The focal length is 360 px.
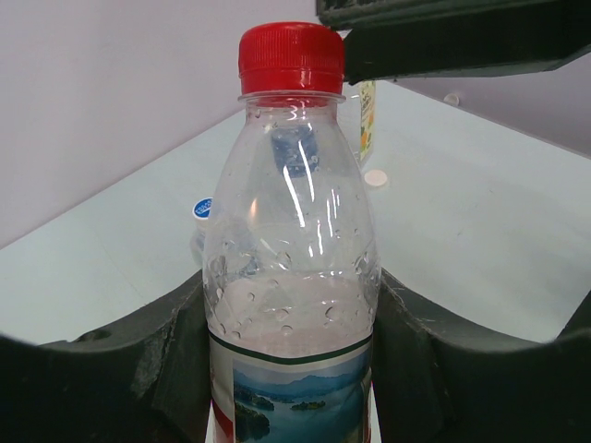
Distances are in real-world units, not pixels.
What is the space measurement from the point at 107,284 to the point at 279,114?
534 mm

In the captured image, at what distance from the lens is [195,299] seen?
10.3cm

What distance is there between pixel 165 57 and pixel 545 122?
28.10 inches

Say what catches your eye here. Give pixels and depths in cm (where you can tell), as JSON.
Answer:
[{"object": "small clear bottle", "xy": [295, 277]}, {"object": "small white cap", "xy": [376, 177], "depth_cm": 61.0}]

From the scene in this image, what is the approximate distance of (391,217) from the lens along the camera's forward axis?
55.7 cm

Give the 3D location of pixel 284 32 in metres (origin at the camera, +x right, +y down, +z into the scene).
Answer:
(-0.004, -0.052, 0.098)

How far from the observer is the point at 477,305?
0.448m

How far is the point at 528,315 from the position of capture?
43.3 centimetres

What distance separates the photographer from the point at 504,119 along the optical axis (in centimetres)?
72.6

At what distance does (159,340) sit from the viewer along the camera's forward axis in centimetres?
7.5

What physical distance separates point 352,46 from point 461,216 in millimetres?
470

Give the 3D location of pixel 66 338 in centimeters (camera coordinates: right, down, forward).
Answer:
(-32.0, 15.7, 49.1)

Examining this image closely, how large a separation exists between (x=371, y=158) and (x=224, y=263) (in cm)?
58.4

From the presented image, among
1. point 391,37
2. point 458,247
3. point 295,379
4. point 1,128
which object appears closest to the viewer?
point 295,379

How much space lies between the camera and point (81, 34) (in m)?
0.551

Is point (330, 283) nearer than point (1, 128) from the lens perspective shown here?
Yes

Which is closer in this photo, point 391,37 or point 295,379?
point 295,379

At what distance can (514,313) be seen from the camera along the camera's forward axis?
0.436 meters
